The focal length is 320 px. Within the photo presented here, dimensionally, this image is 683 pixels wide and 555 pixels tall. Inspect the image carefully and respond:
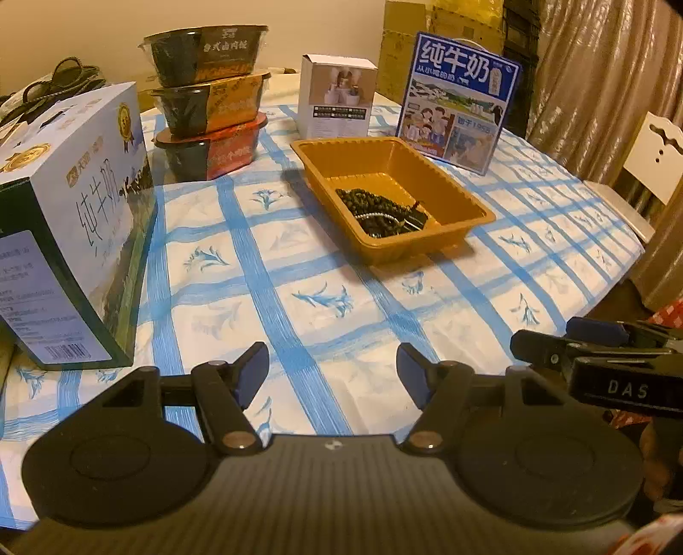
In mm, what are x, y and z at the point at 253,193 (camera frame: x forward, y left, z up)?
(477, 124, 123)

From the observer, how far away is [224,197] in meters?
0.458

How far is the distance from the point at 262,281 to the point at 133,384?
273mm

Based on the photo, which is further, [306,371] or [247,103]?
[247,103]

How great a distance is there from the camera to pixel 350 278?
365 mm

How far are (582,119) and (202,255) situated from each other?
2067 mm

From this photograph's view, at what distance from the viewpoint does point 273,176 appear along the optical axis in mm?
520

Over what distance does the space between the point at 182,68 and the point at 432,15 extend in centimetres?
84.6

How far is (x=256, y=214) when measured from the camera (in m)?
0.438

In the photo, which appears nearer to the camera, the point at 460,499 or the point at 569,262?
the point at 460,499

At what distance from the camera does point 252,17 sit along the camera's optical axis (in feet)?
3.110

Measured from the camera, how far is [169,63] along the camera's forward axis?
1.089 ft

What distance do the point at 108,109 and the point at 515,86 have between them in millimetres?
694

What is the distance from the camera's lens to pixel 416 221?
1.283 ft

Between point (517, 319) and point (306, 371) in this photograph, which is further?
point (517, 319)

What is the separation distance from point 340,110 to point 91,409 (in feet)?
2.100

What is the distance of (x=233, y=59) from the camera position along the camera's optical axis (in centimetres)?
38.7

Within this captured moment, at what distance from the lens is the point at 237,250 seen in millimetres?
378

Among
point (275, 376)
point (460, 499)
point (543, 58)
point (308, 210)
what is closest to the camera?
point (460, 499)

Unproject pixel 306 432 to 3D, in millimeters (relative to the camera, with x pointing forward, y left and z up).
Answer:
(233, 21, -130)

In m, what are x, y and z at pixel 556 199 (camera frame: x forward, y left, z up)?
(0.653, -0.576, 0.186)

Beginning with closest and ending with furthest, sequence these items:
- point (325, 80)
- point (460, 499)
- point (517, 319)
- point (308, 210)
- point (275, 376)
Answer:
point (460, 499)
point (275, 376)
point (517, 319)
point (308, 210)
point (325, 80)

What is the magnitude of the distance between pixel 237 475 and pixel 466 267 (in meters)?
0.412
